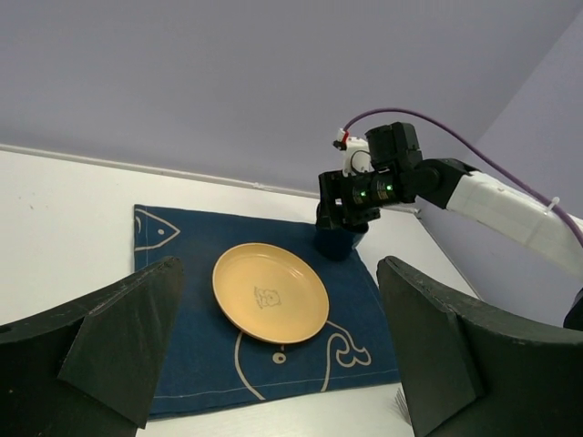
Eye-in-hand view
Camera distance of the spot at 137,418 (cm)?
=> around 10.9 centimeters
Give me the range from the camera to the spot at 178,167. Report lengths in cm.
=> around 76.7 centimeters
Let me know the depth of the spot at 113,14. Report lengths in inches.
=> around 21.5 inches
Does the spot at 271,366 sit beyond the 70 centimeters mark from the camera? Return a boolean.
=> false
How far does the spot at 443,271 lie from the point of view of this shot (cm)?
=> around 87.9 centimeters
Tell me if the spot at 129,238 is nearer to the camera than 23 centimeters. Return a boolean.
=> false
